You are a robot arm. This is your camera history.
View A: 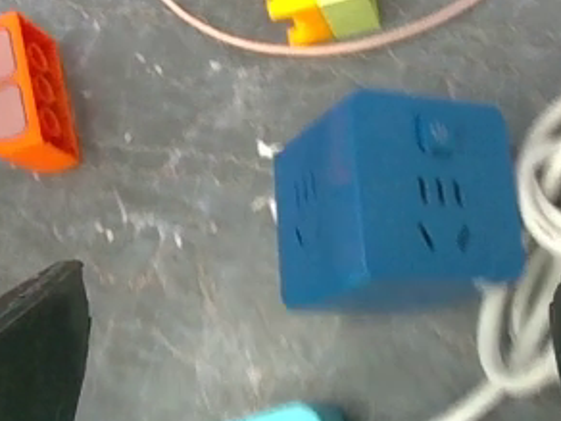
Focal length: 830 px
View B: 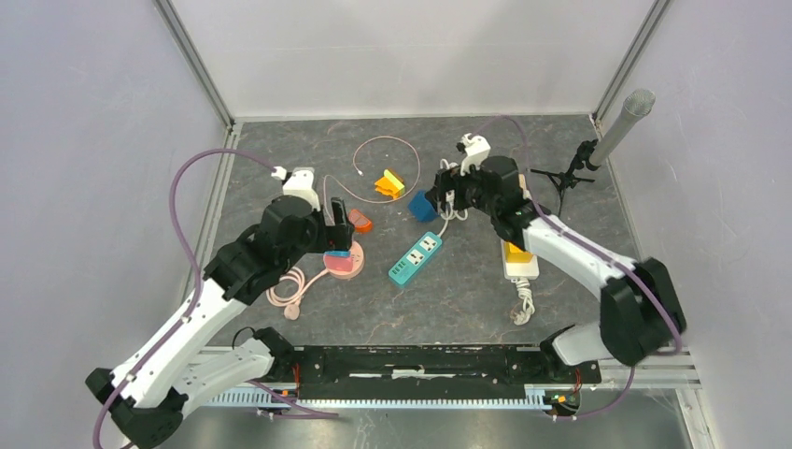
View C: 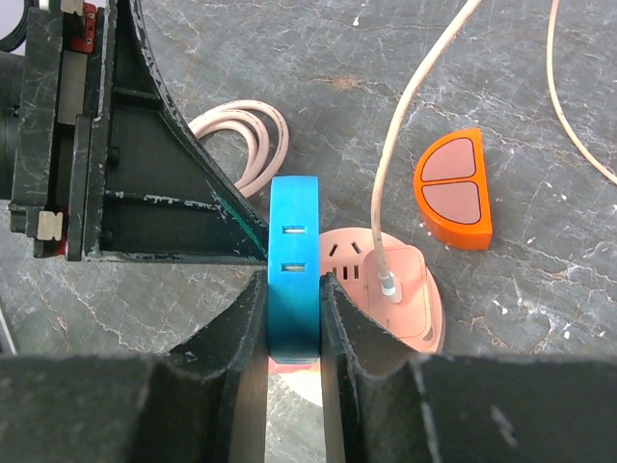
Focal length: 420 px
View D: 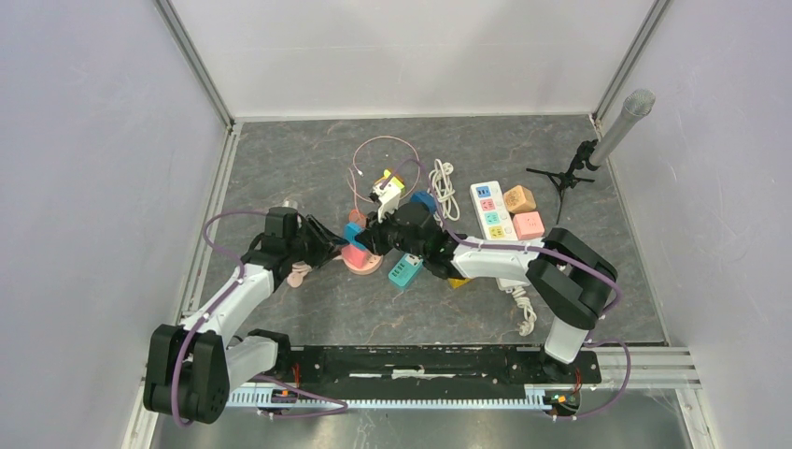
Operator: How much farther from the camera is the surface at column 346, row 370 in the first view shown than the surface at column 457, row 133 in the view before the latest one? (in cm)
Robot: 7
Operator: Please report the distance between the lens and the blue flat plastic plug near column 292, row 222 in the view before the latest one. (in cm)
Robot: 14
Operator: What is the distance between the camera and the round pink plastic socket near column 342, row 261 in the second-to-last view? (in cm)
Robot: 23
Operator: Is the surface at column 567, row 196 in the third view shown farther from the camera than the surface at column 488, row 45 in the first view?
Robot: no
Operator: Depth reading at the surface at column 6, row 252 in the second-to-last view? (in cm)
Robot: 37
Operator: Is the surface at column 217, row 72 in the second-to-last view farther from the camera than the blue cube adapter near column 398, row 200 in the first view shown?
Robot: yes
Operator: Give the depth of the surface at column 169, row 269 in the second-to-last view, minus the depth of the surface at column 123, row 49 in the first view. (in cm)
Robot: -6
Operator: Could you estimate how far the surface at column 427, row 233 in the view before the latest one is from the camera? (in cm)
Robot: 26
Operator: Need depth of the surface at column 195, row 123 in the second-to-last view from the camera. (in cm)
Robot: 34
